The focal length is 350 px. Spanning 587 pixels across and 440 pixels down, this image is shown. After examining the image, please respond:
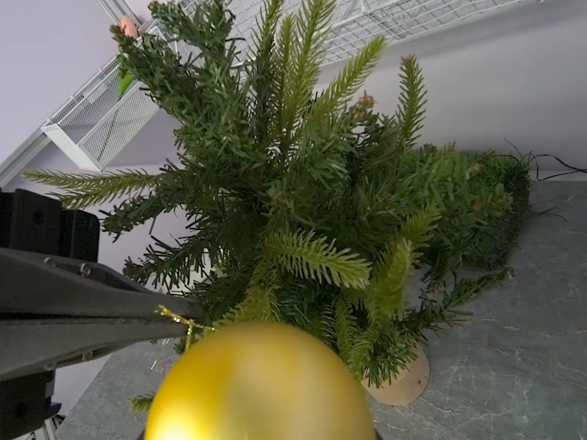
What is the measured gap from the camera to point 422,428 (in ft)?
1.202

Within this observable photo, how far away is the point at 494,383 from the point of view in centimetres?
36.6

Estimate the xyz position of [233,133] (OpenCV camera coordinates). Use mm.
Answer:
(-33, -43, 193)

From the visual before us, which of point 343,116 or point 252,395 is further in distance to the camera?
point 343,116

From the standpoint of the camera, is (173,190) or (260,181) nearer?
(173,190)

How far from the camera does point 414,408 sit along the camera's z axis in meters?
0.382

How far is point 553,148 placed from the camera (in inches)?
19.60

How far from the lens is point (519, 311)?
0.402 metres

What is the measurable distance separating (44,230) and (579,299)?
18.35 inches

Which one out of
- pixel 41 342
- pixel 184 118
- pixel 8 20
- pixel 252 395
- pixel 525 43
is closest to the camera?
pixel 252 395

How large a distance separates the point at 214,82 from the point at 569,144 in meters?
0.471

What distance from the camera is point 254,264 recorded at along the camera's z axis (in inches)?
9.95

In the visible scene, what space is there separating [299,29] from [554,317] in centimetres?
36.2

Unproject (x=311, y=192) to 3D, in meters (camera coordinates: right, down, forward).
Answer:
(0.010, -0.015, 0.217)

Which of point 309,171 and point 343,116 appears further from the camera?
point 309,171

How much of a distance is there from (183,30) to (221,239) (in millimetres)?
121

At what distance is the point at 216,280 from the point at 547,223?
41.2cm

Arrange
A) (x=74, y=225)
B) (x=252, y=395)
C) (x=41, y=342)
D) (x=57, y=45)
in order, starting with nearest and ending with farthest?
(x=252, y=395) < (x=41, y=342) < (x=74, y=225) < (x=57, y=45)

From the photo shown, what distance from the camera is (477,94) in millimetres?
496

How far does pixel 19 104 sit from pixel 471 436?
0.865 meters

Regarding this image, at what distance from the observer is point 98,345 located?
0.389 feet

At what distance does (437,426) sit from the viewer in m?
0.362

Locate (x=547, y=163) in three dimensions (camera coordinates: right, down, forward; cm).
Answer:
(32.9, -6.6, 51.2)
